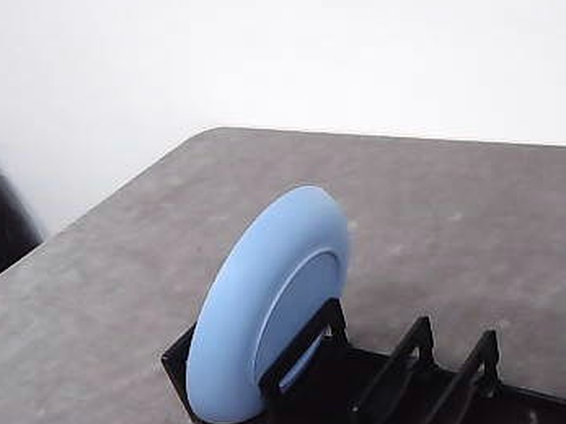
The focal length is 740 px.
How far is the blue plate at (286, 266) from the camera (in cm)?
54.2
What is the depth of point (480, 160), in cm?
85.1
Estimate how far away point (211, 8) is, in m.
1.021
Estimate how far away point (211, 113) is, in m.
1.160
